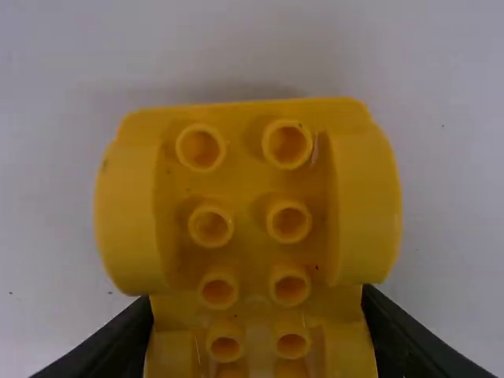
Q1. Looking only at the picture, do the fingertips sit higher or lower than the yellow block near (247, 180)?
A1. lower

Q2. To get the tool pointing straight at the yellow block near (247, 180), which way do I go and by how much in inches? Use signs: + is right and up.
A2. (-0.1, 1.9)

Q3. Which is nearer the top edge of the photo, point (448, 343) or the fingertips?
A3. the fingertips

